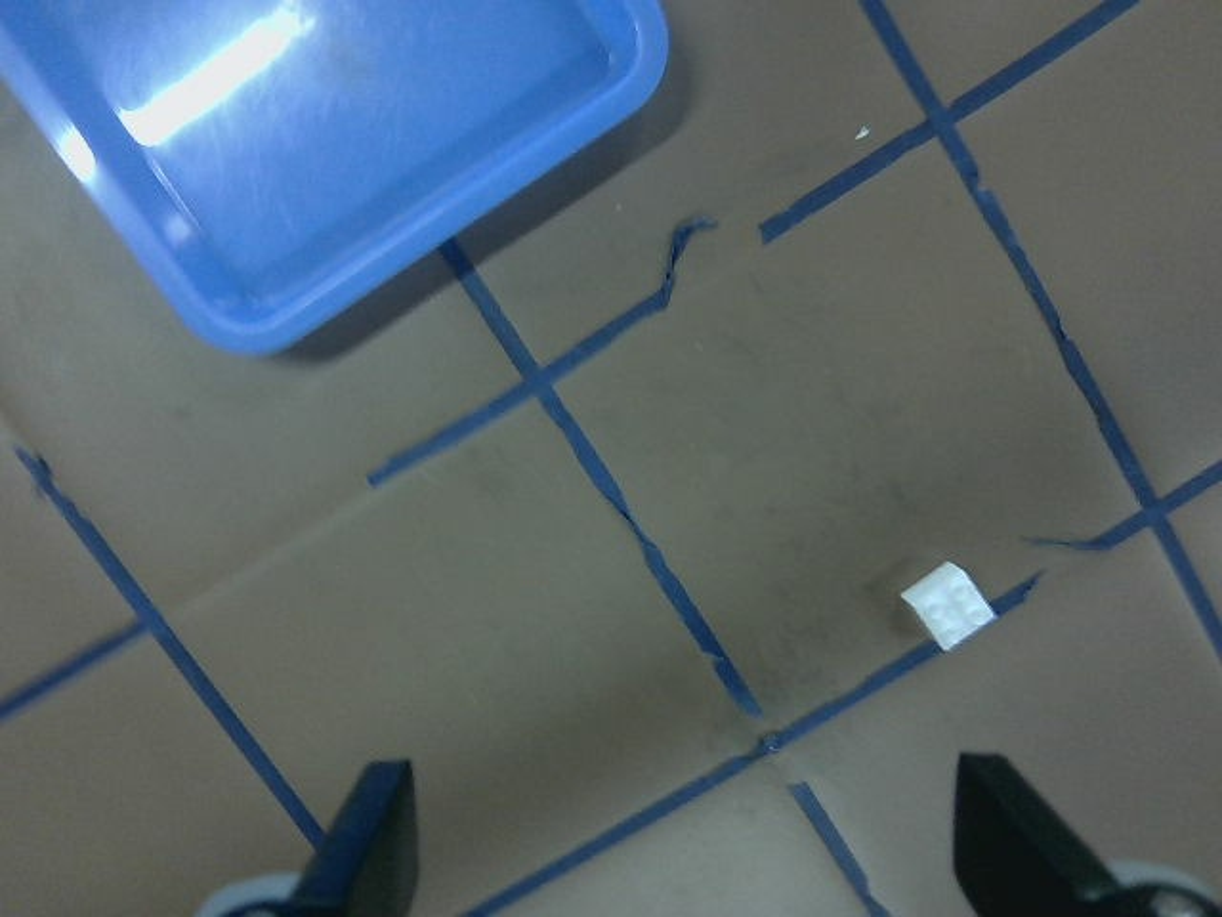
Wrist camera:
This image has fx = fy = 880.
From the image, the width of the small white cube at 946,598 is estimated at 3.2 cm.
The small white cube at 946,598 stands 2.3 cm high.
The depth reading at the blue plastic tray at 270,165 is 43.4 cm.
